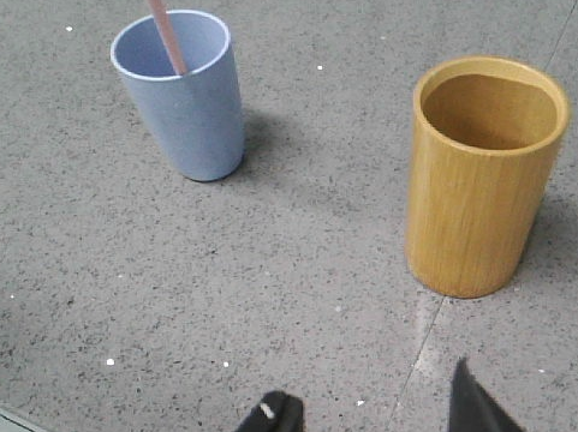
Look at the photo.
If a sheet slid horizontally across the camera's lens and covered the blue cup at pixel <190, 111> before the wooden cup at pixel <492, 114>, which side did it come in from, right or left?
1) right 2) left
2)
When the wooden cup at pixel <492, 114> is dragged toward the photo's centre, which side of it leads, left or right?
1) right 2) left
2)
